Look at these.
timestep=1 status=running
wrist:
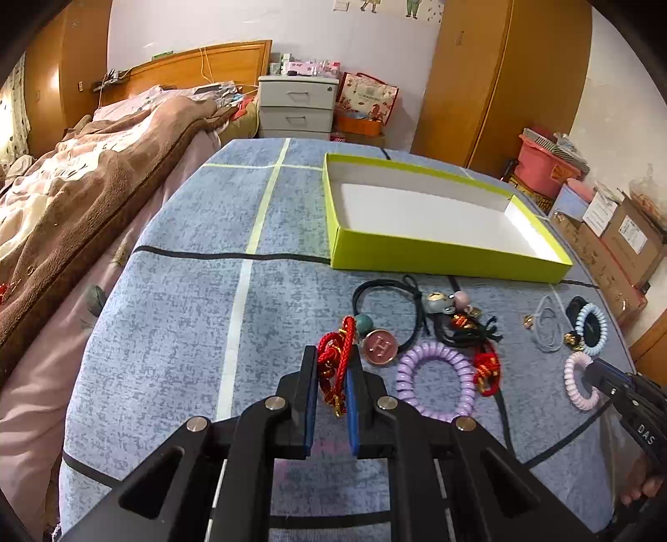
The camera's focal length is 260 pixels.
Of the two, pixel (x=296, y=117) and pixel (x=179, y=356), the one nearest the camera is pixel (x=179, y=356).
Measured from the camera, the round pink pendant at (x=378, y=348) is 0.136 metres away.
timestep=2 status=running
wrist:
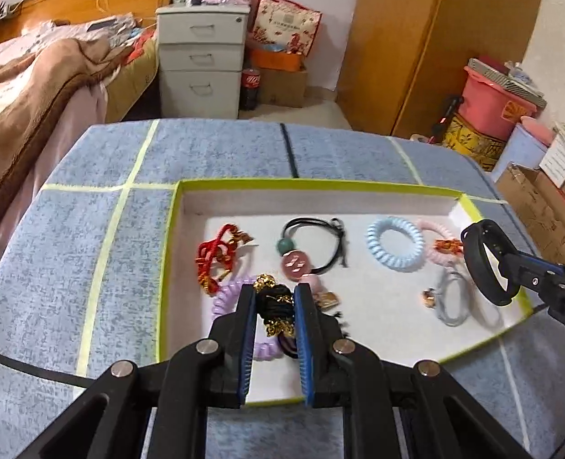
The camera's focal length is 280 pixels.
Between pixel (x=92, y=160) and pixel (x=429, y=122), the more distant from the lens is pixel (x=429, y=122).
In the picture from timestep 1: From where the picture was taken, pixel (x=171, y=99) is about 0.632 metres away.
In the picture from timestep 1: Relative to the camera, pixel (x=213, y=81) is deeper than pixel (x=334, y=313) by 0.954 metres.
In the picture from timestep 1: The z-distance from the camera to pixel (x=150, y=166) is 0.431 metres.
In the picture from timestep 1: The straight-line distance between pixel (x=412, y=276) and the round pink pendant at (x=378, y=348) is 0.070 metres.
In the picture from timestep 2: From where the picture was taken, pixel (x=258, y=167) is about 0.266 metres away.
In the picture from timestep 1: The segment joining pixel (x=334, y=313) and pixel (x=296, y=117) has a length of 1.294 metres.
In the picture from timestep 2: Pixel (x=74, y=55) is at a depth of 0.499 metres.
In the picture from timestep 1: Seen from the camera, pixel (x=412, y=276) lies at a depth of 0.182 metres.
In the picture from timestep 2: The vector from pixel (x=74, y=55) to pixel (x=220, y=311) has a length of 0.819 metres.
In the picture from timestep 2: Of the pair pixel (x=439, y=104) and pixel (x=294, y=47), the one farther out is pixel (x=294, y=47).
